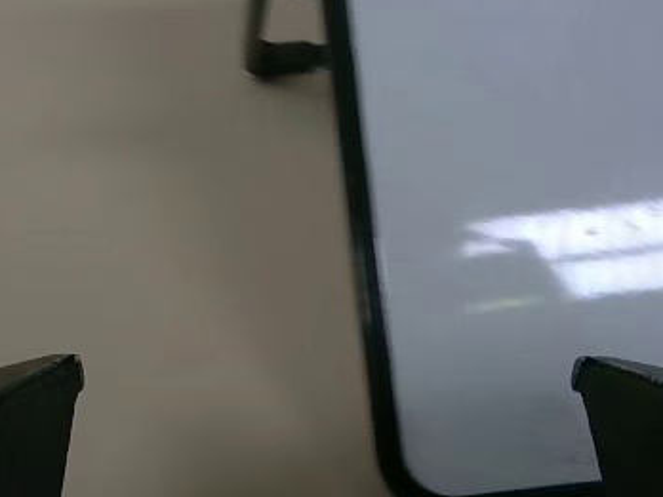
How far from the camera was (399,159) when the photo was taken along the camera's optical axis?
14.3 cm

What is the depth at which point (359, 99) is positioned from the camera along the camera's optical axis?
145 millimetres

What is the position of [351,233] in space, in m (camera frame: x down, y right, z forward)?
(-0.003, 0.003, 0.139)

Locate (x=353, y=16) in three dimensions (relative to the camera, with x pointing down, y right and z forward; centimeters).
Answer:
(-4.4, 0.4, 14.9)

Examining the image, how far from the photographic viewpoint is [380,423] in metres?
0.123

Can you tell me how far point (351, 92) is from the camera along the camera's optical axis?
0.145 meters

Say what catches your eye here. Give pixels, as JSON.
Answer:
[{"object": "whiteboard", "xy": [616, 145]}]

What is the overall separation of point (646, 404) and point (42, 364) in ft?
0.233

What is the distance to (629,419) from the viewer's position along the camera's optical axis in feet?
0.304

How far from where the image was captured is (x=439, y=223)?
0.139m

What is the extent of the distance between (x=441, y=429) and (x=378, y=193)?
0.146 feet

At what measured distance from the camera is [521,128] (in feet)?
0.474

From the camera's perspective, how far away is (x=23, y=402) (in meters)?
0.077
